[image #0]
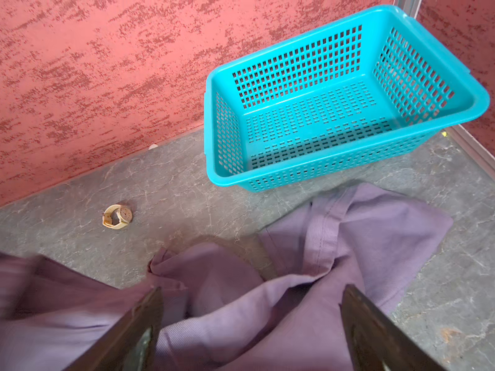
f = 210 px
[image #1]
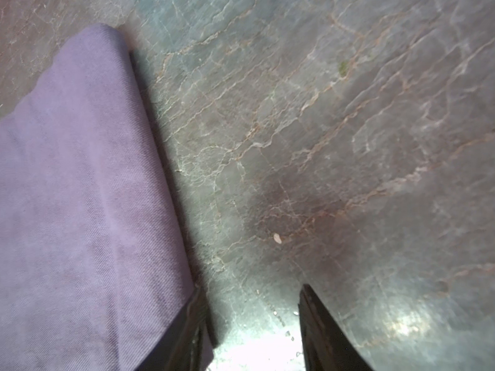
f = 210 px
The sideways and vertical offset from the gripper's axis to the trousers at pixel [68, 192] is 147 mm left and 2 mm up.
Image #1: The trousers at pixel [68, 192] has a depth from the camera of 171 mm.
